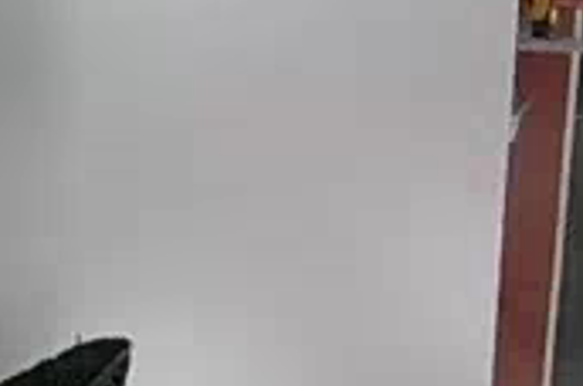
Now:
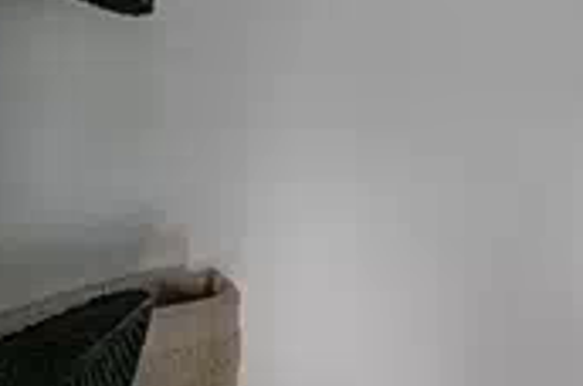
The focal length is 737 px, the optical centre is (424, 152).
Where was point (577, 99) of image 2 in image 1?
[349, 156]
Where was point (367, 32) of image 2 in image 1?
[116, 123]
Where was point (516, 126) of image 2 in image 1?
[295, 191]
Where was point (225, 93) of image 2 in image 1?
out of view
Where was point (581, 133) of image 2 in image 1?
[362, 187]
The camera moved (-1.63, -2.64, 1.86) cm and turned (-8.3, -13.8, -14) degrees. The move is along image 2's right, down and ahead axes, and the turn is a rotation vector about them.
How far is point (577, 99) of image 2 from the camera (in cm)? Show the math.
In image 1: (349, 156)
Lens distortion: small
Without the rotation = (349, 156) rotated by (8.3, 13.8, 14) degrees = (541, 52)
Disparity in y = 52 - 99 = -47 px
Pixels from centre = 52 - 152 = -100 px
Depth = (focal length * move down - pixels from centre * move ahead) / disparity = (737 * (-2.64) - (-100) * 1.86) / (-47) = (-1945.68 - (-186)) / (-47) = -1759.68 / (-47) = 37.4 cm
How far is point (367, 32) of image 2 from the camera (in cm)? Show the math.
In image 1: (116, 123)
Lens distortion: small
Without the rotation = (116, 123) rotated by (8.3, 13.8, 14) degrees = (331, -29)
Disparity in y = -29 - 32 = -61 px
Pixels from centre = -29 - 152 = -181 px
Depth = (focal length * move down - pixels from centre * move ahead) / disparity = (737 * (-2.64) - (-181) * 1.86) / (-61) = (-1945.68 - (-336.66)) / (-61) = -1609.02 / (-61) = 26.4 cm
